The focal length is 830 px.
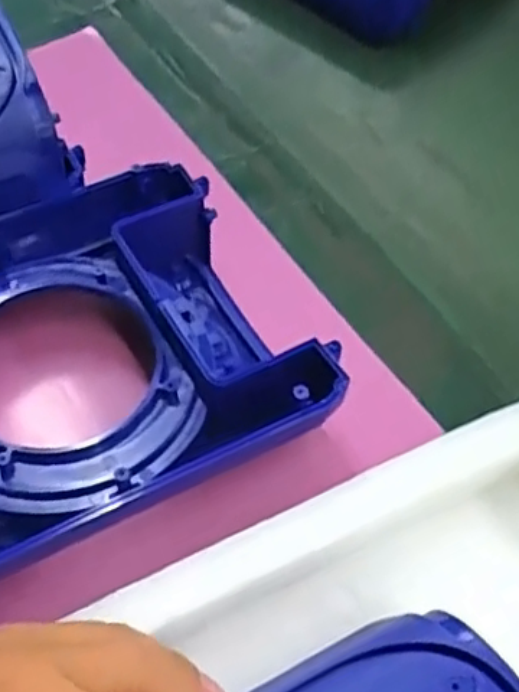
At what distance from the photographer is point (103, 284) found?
415 mm

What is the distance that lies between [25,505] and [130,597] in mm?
64

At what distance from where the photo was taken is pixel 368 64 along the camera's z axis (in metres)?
0.674

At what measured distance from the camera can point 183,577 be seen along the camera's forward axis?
32.0cm

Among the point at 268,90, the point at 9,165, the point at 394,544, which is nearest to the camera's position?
the point at 394,544

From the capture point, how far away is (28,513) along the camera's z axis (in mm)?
341

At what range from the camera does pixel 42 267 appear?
421mm

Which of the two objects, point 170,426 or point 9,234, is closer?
point 170,426

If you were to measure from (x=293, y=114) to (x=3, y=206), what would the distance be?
24.7cm

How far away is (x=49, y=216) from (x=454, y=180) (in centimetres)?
29.6

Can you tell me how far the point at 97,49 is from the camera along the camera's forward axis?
60.8 centimetres

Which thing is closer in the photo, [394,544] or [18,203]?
[394,544]

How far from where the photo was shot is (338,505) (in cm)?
34.5

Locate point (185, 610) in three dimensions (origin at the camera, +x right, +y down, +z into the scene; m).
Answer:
(-0.029, 0.102, 0.314)

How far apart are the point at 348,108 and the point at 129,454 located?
0.340 metres

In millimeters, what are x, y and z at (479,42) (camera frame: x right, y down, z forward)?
(181, -251, 716)

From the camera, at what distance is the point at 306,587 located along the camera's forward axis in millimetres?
346

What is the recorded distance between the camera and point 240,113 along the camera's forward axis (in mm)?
561

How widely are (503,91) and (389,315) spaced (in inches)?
11.15

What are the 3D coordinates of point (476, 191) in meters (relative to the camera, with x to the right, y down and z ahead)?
(0.149, -0.107, 0.596)

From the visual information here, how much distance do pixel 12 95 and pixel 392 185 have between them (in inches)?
10.59

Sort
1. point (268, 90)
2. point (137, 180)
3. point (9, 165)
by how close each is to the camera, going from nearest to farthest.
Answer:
point (9, 165) → point (137, 180) → point (268, 90)

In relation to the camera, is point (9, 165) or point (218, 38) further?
point (218, 38)
